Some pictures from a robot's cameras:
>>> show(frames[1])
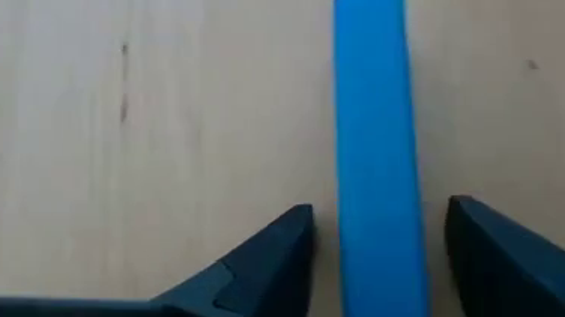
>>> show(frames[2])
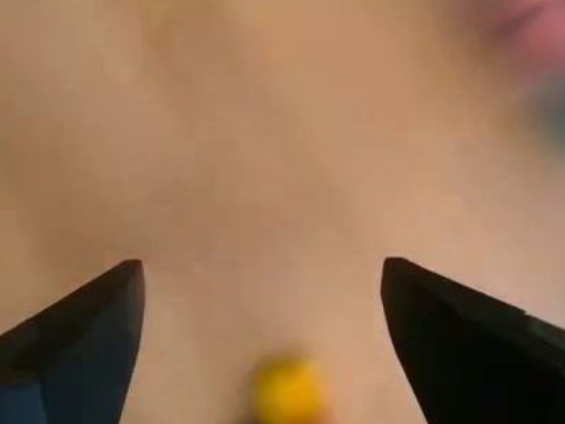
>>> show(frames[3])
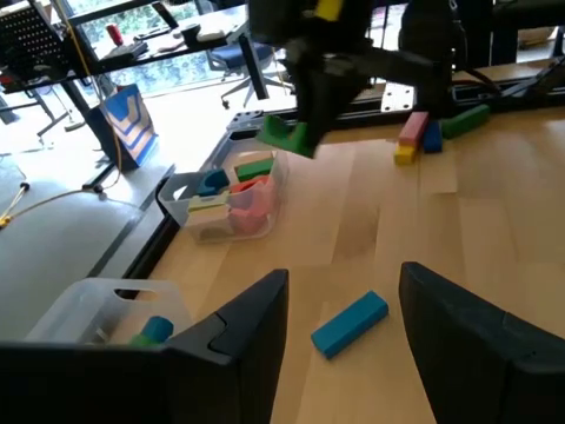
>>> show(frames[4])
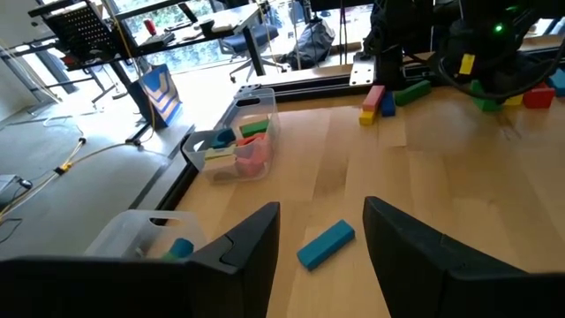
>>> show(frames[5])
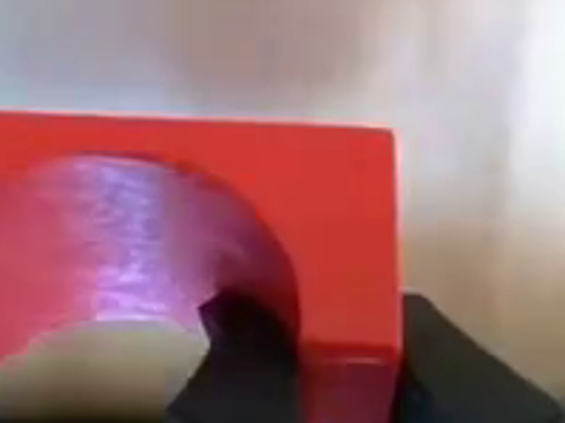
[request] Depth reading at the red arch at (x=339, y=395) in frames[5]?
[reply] About 8.3 cm
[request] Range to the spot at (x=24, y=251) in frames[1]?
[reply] About 11.6 cm
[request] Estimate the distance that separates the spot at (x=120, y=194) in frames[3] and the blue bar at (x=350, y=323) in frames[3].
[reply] About 253.2 cm
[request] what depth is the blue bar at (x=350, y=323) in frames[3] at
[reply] About 35.0 cm
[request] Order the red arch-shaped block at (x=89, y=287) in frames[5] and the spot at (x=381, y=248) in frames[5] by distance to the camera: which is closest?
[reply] The spot at (x=381, y=248) in frames[5]
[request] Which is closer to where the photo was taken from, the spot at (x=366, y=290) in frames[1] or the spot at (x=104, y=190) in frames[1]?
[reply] The spot at (x=366, y=290) in frames[1]
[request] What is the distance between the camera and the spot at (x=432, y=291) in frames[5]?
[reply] About 15.1 cm
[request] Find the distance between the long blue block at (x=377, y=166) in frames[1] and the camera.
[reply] About 8.6 cm
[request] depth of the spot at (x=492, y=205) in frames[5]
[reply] About 14.0 cm
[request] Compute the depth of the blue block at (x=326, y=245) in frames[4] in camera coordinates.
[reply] About 35.1 cm
